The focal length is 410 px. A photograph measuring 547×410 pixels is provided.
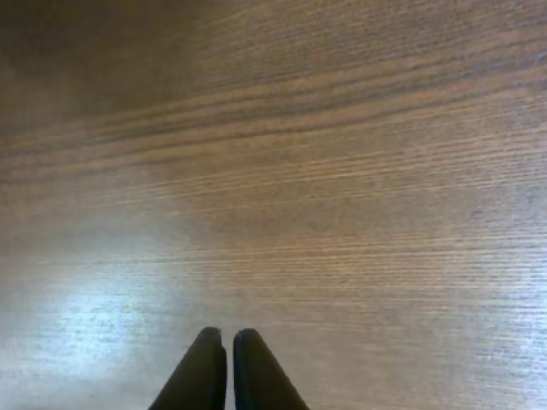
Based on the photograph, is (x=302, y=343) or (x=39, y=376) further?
(x=39, y=376)

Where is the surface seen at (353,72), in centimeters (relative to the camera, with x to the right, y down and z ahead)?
(4.0, -6.8, 21.3)

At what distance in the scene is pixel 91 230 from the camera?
0.963ft

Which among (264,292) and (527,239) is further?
(264,292)

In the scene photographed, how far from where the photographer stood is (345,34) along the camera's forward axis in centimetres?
20.9

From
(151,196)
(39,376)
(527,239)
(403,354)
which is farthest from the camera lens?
(39,376)

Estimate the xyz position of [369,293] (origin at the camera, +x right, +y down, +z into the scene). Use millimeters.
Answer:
(54, 51, 241)

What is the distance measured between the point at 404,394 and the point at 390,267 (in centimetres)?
8.1

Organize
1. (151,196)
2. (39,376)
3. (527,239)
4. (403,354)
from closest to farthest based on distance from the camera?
(527,239)
(403,354)
(151,196)
(39,376)

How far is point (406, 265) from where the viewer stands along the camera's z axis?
0.757 feet

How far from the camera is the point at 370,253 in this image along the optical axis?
235mm

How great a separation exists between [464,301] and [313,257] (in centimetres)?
8.1

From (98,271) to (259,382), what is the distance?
27.1 centimetres

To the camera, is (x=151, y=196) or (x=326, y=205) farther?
(x=151, y=196)

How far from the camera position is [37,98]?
278 millimetres

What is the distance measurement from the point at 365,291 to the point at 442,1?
152 millimetres

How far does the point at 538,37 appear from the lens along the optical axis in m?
0.188

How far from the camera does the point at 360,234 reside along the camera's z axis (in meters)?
0.234

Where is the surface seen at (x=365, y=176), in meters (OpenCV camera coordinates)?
(0.048, -0.015, 0.225)

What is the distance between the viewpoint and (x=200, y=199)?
258 mm

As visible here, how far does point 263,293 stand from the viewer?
0.263 metres

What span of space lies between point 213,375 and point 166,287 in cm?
22.6

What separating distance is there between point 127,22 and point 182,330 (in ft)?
0.692
